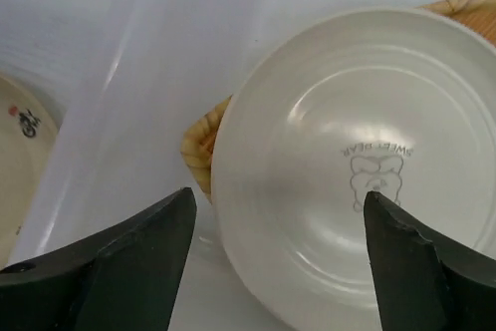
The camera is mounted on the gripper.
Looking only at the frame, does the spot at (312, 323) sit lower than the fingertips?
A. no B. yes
B.
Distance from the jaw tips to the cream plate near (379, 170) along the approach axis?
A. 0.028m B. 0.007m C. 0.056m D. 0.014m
C.
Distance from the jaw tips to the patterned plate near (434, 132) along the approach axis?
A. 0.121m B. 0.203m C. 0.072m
C.
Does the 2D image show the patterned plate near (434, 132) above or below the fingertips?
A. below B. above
B.
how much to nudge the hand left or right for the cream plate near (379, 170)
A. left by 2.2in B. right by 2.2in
B.
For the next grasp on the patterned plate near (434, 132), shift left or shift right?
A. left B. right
B.
